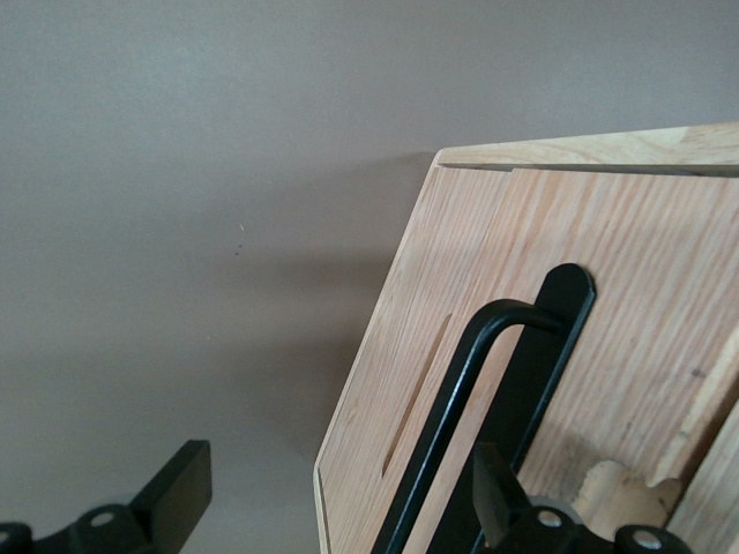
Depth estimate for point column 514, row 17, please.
38.6 centimetres.
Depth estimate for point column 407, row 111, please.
38.7 centimetres.
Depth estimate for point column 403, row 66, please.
37.6 centimetres.
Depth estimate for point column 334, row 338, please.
42.6 centimetres.
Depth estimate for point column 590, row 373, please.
15.1 centimetres.
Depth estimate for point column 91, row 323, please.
37.3 centimetres.
